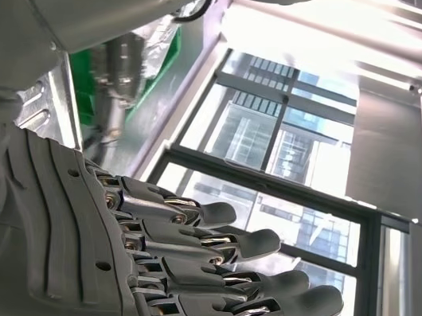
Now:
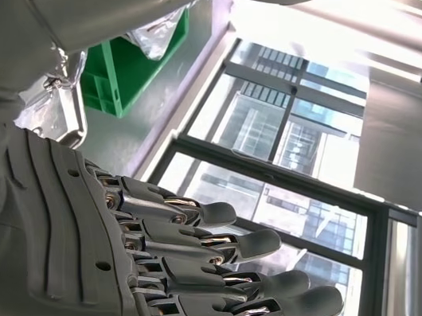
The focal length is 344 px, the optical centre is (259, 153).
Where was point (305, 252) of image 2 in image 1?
[299, 261]
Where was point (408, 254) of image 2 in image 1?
[401, 260]
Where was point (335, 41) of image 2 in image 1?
[325, 51]
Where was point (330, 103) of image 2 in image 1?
[321, 111]
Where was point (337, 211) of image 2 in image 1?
[330, 218]
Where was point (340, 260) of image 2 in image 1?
[334, 268]
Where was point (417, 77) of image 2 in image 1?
[406, 85]
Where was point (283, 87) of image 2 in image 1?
[275, 97]
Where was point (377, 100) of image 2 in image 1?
[367, 108]
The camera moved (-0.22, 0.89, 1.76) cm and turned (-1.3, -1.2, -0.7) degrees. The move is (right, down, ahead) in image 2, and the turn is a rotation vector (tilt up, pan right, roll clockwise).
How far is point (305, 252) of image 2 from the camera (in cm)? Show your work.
Match in image 1: (299, 261)
Lens distortion: small
Corrected for the turn = (299, 261) rotated by (1.3, 1.2, 0.7) degrees = (305, 253)
Parallax in y = 253 − 252 = 1 px, too small to triangulate
Depth ≈ 280.8 cm
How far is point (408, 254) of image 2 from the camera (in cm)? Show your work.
Match in image 1: (401, 260)
Lens distortion: small
Corrected for the turn = (401, 260) rotated by (1.3, 1.2, 0.7) degrees = (407, 254)
Parallax in x = 407 − 408 = -1 px, too small to triangulate
Depth ≈ 281.6 cm
